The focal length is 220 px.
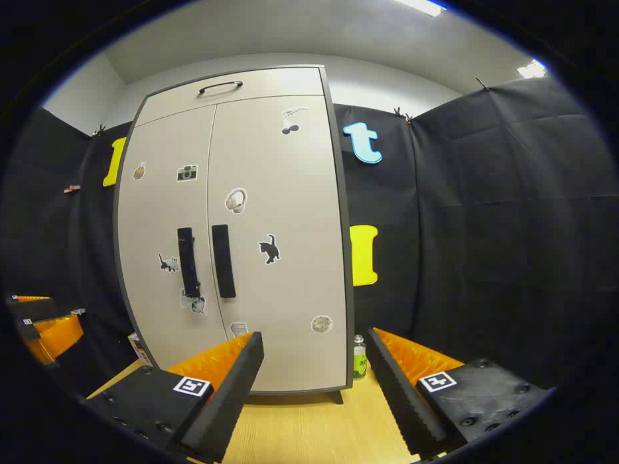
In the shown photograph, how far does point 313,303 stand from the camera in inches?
15.16

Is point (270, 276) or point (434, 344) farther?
point (434, 344)

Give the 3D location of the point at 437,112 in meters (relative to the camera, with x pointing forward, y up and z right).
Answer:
(0.784, 0.711, 0.657)

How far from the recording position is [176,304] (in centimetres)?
36.4

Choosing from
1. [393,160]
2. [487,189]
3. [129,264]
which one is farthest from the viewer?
[393,160]

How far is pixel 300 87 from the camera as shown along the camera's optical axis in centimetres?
39.2

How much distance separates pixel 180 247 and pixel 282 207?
0.688 feet

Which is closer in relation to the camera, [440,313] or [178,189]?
[178,189]

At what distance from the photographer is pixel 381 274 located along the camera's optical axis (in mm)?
1004

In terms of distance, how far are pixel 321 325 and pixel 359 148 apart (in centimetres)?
97.9

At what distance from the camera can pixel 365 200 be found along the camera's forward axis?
1.01 meters

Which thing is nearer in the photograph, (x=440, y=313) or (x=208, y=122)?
(x=208, y=122)

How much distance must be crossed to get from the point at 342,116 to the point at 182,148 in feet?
3.13

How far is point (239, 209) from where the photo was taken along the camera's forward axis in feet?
1.25

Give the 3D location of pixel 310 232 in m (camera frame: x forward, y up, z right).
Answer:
(0.389, -0.002, 0.002)

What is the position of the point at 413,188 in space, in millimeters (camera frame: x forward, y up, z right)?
(1014, 266, 551)

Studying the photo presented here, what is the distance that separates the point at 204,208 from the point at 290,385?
1.600 feet

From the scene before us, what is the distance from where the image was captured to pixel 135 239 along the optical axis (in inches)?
14.07

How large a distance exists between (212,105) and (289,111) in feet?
0.62

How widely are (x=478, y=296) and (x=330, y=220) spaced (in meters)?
0.77

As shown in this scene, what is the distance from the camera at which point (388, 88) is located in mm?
1065

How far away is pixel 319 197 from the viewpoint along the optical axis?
1.282 feet

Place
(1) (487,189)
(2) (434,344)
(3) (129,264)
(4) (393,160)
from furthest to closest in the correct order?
(4) (393,160), (2) (434,344), (1) (487,189), (3) (129,264)
